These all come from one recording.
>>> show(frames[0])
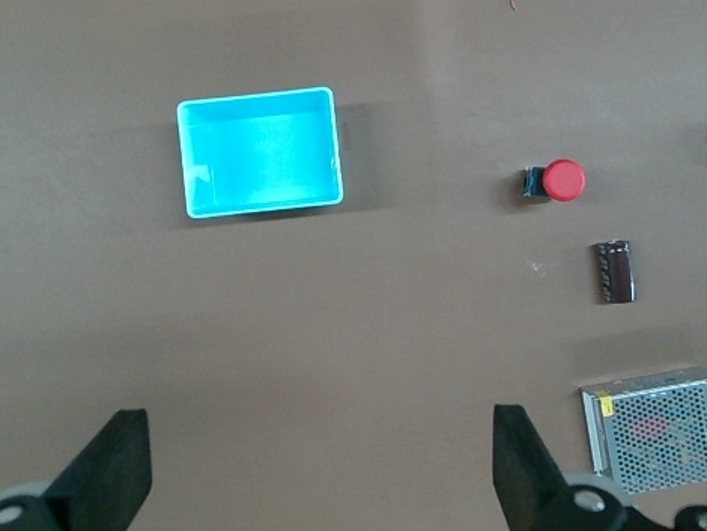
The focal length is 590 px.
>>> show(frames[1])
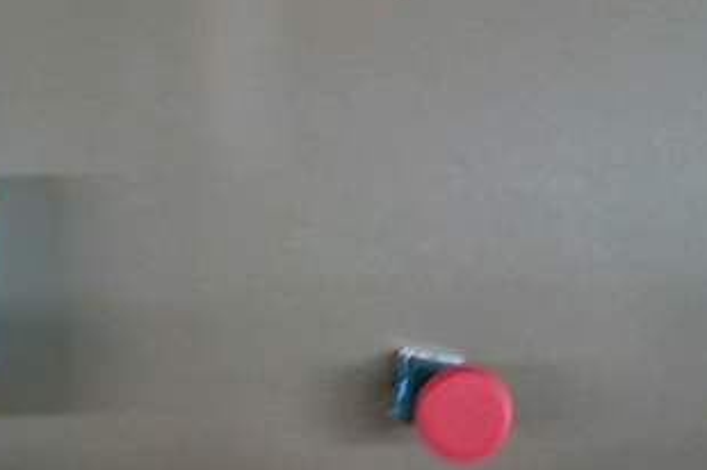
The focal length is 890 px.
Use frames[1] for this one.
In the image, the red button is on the right.
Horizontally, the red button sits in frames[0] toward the right.
